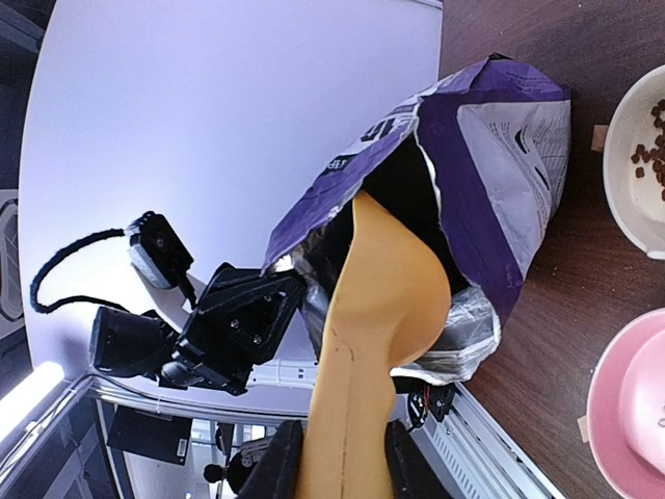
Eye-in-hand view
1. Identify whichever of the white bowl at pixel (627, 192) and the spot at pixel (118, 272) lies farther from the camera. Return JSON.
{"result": "spot at pixel (118, 272)"}
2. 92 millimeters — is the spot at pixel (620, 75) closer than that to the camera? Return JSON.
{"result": false}
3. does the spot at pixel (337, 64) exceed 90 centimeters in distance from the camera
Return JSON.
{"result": false}
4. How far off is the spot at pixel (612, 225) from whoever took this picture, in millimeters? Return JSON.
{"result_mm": 241}
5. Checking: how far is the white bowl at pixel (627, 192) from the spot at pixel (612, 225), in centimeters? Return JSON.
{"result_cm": 5.5}
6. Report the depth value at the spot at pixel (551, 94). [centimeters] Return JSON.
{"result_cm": 24.3}
